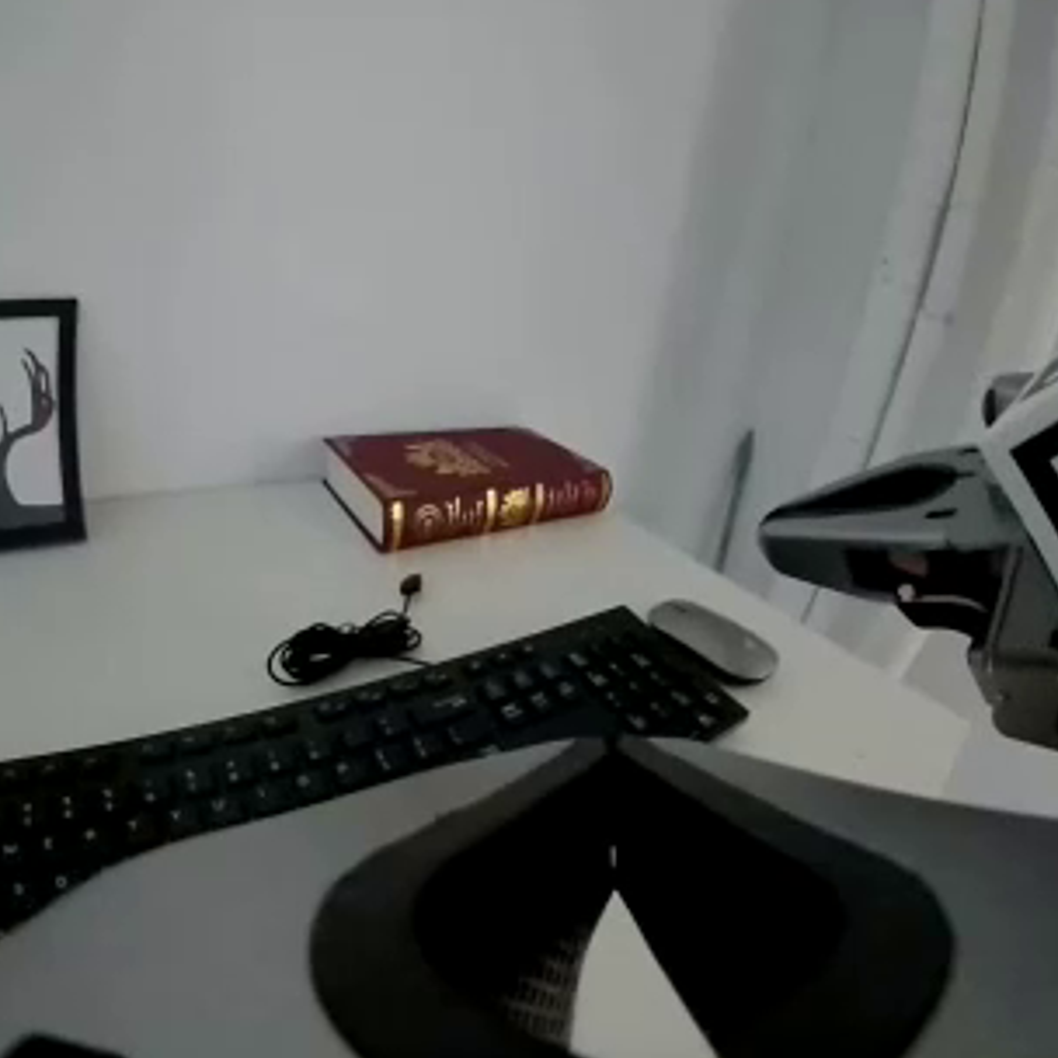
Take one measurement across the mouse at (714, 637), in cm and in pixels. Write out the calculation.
True span: about 10.3 cm
Endpoints: (662, 601), (771, 677)
Apparent span = sqrt((771 - 662)^2 + (677 - 601)^2) = 133 px
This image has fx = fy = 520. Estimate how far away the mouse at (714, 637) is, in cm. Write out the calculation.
Depth = focal length * true span / apparent span = 520 * 10.3 / 133 = 40.3 cm
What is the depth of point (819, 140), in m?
0.867
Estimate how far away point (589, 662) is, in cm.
32.5
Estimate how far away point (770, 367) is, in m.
1.022
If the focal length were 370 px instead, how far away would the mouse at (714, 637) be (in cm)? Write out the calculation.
Depth = focal length * true span / apparent span = 370 * 10.3 / 133 = 28.7 cm
